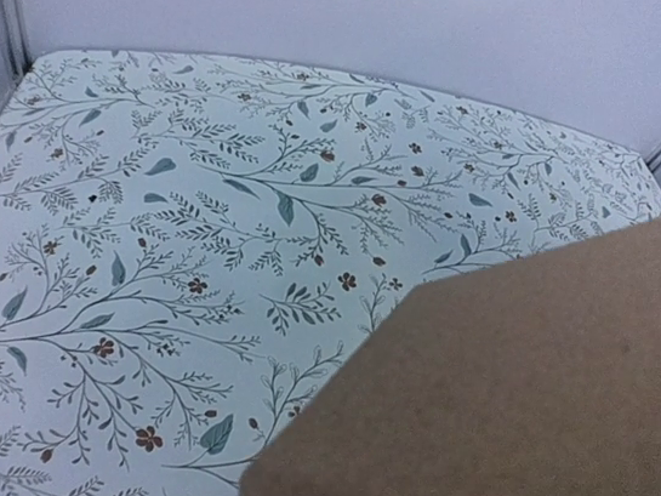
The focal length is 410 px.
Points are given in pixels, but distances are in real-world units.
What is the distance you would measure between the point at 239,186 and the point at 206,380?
7.33 inches

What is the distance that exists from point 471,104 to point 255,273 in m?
0.44

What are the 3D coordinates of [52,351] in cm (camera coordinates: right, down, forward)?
(-21.1, 7.8, 25.9)

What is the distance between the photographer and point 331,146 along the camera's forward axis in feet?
1.47

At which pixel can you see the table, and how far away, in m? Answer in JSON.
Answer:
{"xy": [206, 201], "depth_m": 0.367}

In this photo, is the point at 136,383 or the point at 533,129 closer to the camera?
the point at 136,383

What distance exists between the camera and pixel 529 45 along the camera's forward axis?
509 mm

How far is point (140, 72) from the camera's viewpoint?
0.44 metres

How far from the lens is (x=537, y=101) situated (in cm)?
60.2

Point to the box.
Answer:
(534, 397)

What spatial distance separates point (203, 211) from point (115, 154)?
0.12 metres

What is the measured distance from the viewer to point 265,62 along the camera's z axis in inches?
20.00

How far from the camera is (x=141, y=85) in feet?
1.41

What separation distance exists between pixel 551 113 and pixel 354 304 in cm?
53.6

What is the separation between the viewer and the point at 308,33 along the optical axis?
488 millimetres

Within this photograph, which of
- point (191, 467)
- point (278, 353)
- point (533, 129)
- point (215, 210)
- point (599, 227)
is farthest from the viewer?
point (533, 129)

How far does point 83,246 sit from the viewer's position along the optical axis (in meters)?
0.31

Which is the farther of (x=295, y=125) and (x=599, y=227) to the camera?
(x=599, y=227)

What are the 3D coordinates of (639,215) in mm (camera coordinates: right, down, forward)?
(528, -55, 570)
